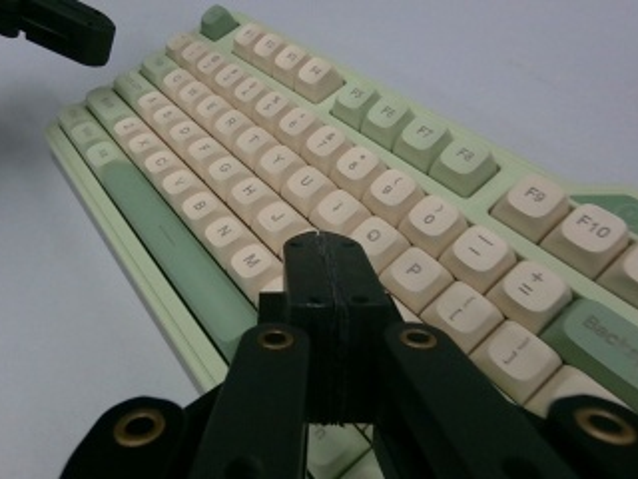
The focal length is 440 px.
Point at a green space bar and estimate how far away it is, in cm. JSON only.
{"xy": [224, 312], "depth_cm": 14.9}
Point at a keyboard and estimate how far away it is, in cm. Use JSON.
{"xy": [242, 146], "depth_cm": 19.5}
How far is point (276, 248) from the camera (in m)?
0.16
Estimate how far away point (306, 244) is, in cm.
10.8
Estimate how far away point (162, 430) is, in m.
0.06
